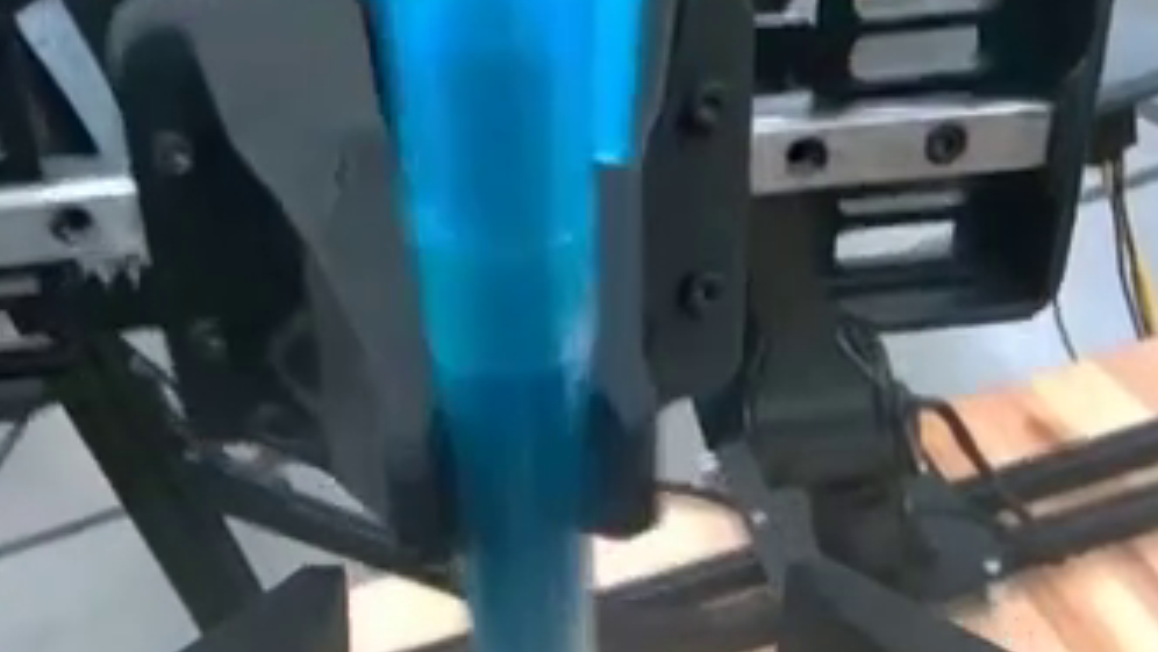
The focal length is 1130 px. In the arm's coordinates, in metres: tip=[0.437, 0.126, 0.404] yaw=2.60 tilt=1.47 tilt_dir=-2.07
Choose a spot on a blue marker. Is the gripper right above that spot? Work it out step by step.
Blue marker: pixel (500, 270)
Spot straight below the gripper: (573, 608)
Error right in the image: about 0.007 m (measured in the arm's xy plane; from this camera angle, the point appears left of the landing spot)
Error up in the image: about -0.021 m (measured in the arm's xy plane; from this camera angle, the point appears above the landing spot)
Image right, in the arm's axes = (cos(yaw), sin(yaw)) = (cos(2.60), sin(2.60)) = (-0.857, 0.516)
Image up, in the arm's axes = (-sin(yaw), cos(yaw)) = (-0.516, -0.857)
Move = error right * image right + error up * image up = 0.007 * (-0.857, 0.516) + (-0.021) * (-0.516, -0.857) = (0.005, 0.022) m
Target = tip + move = (0.437, 0.126) + (0.005, 0.022) = (0.442, 0.148) m
Distance to move = sqrt(0.005^2 + 0.022^2) = 0.023 m
Lined up (within 0.02 m)? 0.023 >= 0.02, so no
